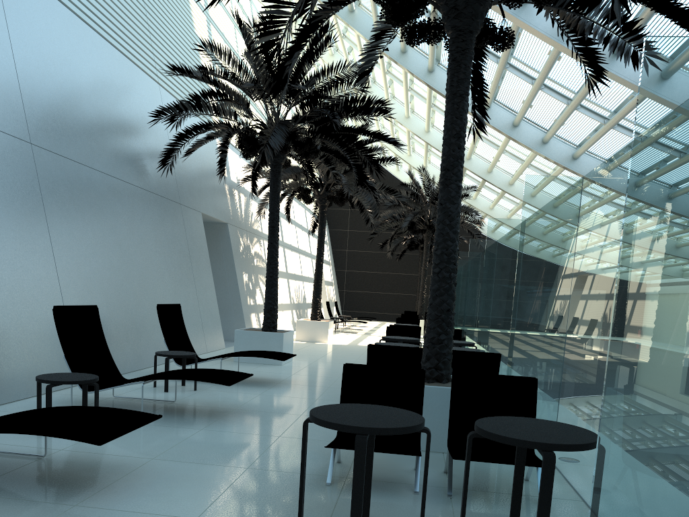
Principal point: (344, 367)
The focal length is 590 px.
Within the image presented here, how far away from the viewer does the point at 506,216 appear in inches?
1124

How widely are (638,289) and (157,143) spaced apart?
11.5 meters

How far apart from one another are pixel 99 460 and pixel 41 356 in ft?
10.9

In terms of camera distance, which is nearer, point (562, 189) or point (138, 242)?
point (562, 189)

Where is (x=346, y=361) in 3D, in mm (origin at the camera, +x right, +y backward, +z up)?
(52, -13046, 131)

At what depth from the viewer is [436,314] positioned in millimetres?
6027

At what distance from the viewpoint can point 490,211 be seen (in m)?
28.6

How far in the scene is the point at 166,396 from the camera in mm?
7737

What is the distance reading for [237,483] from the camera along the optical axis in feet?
14.6

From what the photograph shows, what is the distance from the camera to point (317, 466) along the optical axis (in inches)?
197

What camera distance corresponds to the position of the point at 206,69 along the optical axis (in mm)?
12046

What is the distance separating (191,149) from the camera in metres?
12.8

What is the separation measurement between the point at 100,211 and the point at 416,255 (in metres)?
28.0

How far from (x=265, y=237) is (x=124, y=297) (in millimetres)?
10724

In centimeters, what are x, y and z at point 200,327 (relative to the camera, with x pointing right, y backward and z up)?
(-316, -1286, 88)

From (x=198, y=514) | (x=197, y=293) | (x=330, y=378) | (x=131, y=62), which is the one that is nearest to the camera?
(x=198, y=514)

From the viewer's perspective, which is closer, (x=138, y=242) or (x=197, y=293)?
(x=138, y=242)

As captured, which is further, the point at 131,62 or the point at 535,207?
the point at 131,62

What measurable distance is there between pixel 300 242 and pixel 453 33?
2079 cm

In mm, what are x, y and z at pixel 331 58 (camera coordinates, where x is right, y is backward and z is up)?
(-512, -22897, 12074)

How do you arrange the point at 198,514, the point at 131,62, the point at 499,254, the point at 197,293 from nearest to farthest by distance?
the point at 198,514 < the point at 499,254 < the point at 131,62 < the point at 197,293

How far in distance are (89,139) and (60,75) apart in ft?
3.13

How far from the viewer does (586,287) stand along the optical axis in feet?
16.1
